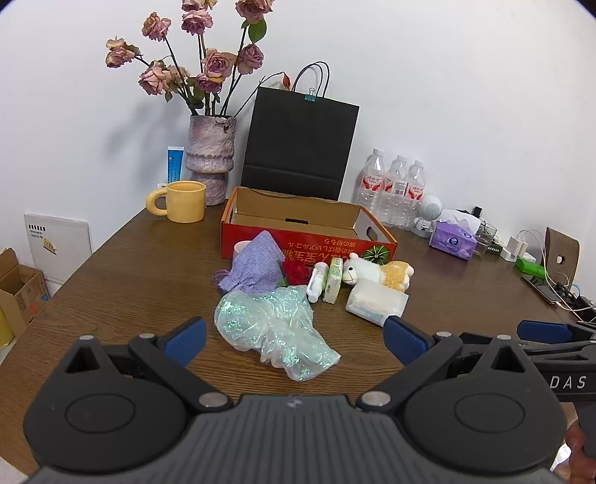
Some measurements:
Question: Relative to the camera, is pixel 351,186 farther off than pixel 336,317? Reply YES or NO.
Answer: YES

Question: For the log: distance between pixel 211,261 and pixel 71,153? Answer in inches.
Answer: 30.4

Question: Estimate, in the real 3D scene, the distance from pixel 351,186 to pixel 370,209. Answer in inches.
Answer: 3.6

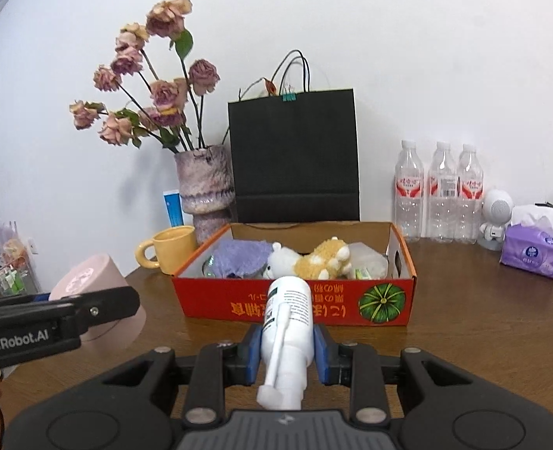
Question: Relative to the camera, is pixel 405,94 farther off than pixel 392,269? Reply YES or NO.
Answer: YES

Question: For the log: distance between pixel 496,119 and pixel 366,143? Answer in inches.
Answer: 13.1

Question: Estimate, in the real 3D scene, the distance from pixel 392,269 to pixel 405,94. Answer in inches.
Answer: 15.4

